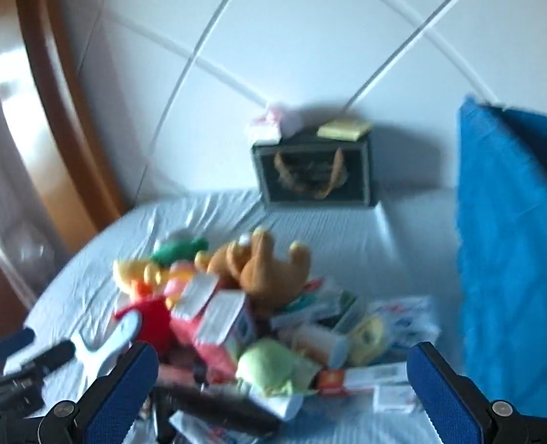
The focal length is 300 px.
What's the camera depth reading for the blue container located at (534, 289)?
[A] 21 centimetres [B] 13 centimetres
B
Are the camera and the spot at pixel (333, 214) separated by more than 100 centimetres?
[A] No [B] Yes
A
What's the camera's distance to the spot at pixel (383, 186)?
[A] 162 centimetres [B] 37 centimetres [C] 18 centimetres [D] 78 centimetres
D
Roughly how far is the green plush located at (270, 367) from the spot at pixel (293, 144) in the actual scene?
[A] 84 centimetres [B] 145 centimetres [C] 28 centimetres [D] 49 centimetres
D
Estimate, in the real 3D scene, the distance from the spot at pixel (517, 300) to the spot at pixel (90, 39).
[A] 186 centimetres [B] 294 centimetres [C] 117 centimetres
C
